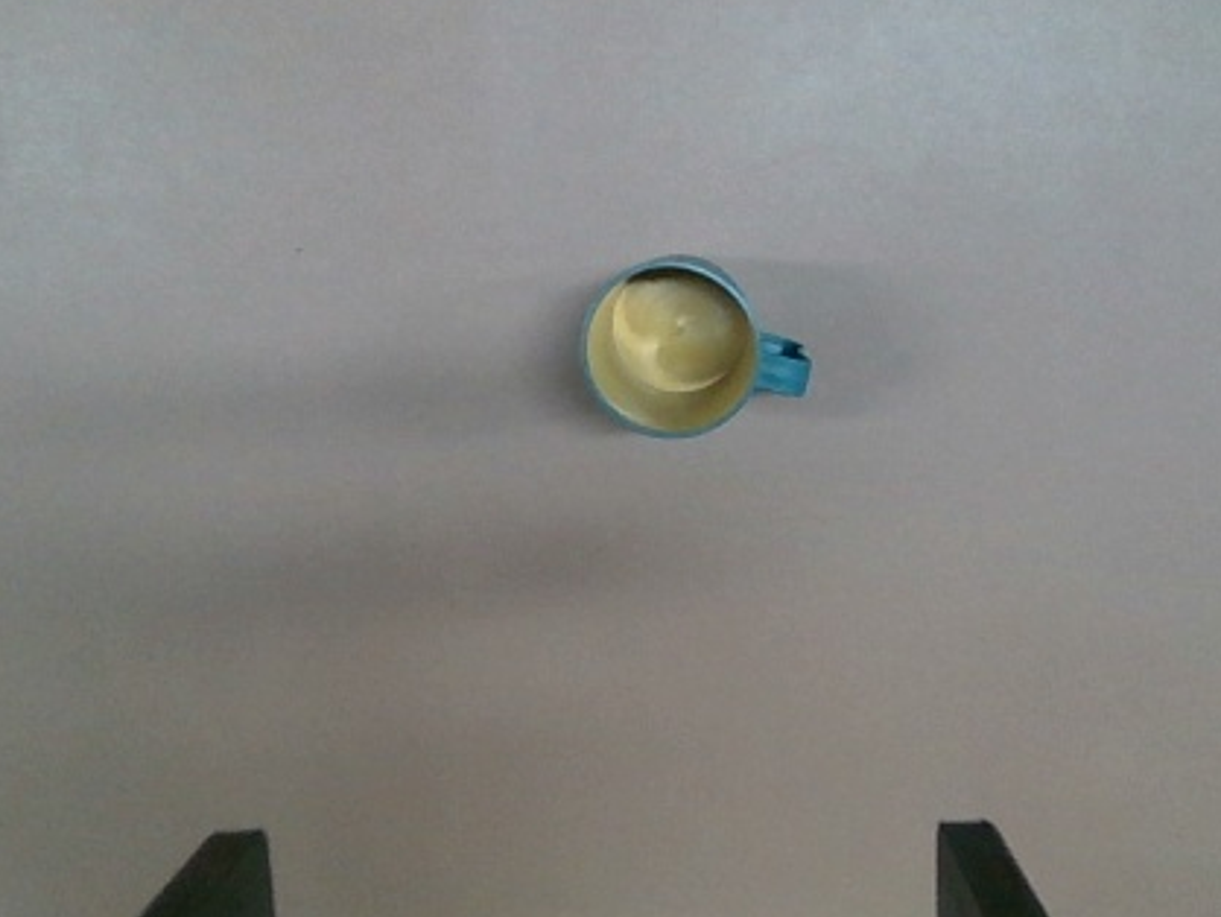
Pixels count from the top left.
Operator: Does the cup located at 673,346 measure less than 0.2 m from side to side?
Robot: yes
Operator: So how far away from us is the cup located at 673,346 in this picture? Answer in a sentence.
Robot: The camera is 0.611 m from the cup located at 673,346.
